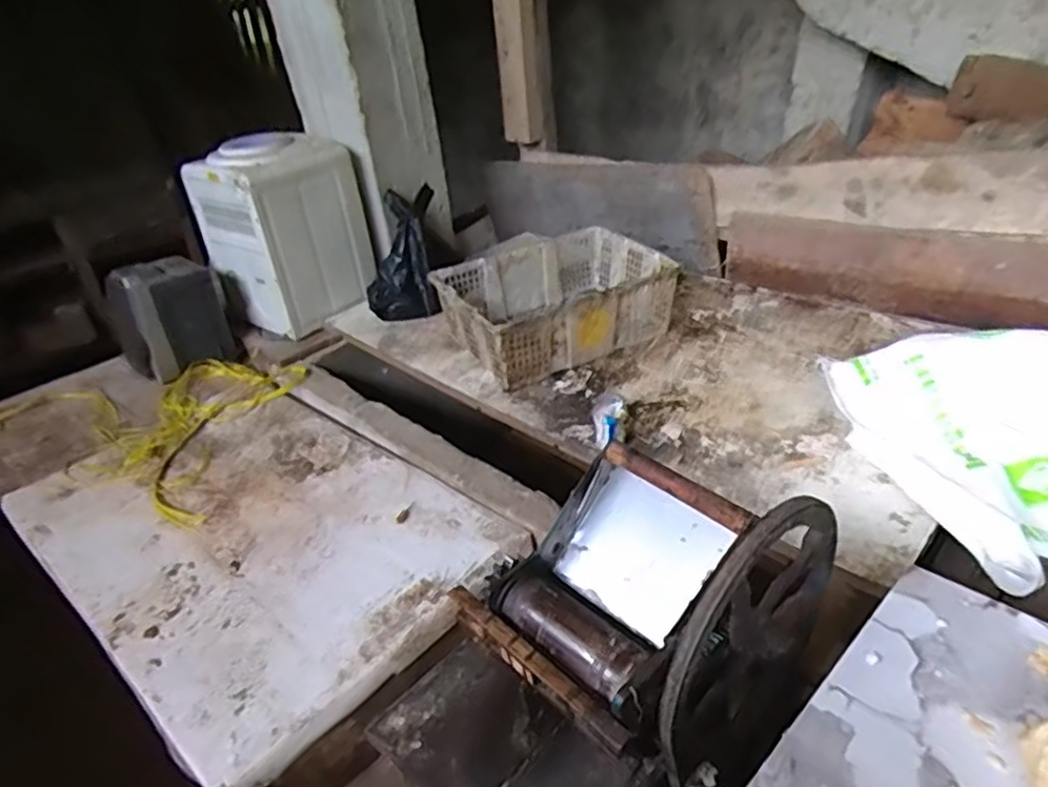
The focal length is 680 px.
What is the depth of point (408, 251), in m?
1.66
